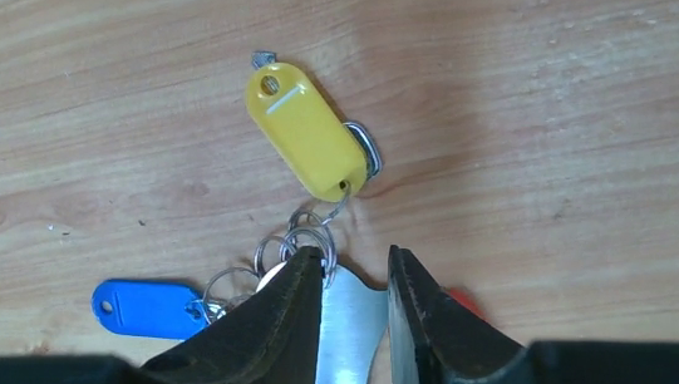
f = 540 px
Question: Is the camera closer to the spot at pixel x=444, y=127 than to the spot at pixel x=171, y=221?
Answer: yes

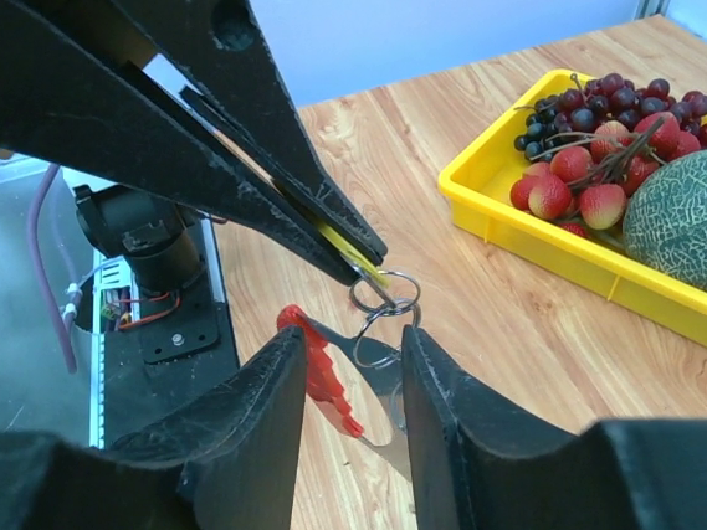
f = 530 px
Question: Is the camera closer to the spot at pixel x=425, y=377 than to the spot at pixel x=377, y=227?
Answer: yes

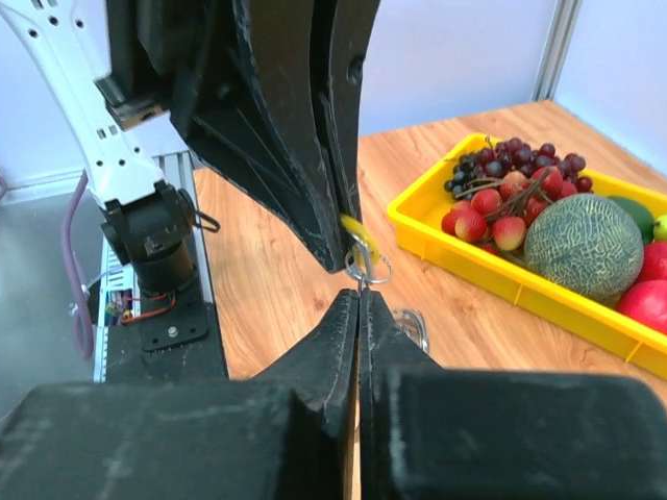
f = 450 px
Question: Is the camera closer to the spot at pixel x=43, y=246 than to the spot at pixel x=263, y=365?
Answer: no

